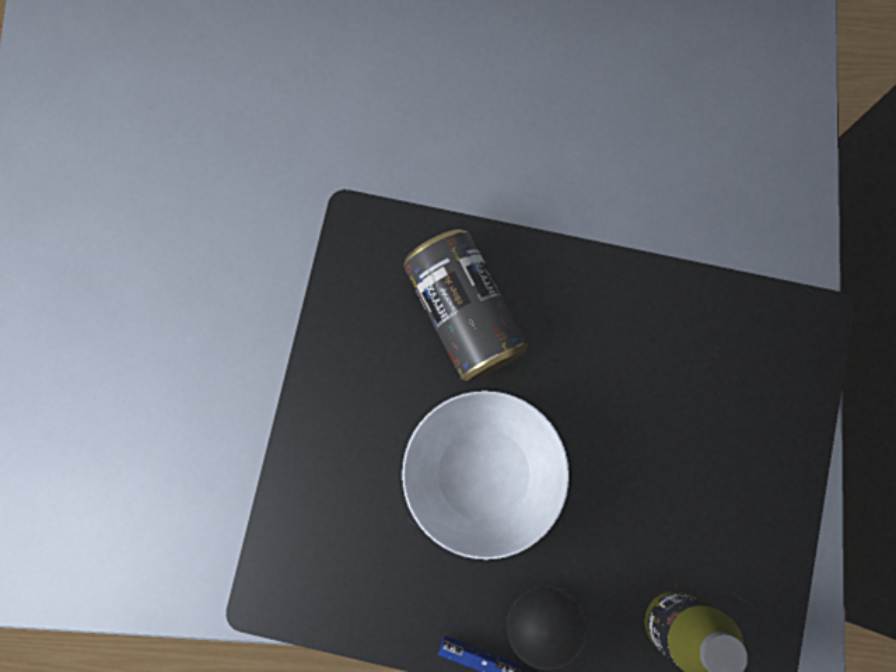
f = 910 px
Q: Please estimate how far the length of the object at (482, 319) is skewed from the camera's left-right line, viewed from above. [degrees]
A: 63
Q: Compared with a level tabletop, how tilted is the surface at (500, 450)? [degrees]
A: 0
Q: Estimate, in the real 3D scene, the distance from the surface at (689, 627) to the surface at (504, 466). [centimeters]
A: 21.5
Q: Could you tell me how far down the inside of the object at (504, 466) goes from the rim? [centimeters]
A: 6.5
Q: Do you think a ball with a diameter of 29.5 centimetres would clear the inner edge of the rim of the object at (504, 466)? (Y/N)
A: N
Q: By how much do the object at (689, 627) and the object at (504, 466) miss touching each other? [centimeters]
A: 11.5
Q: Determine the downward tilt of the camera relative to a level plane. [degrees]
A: 81
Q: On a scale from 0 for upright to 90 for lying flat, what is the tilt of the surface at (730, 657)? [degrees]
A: 90
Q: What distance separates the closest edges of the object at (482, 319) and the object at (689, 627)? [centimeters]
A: 24.2
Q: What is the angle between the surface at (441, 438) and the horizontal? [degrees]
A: 48
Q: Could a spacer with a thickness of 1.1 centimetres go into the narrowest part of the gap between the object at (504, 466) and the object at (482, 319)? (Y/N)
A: Y
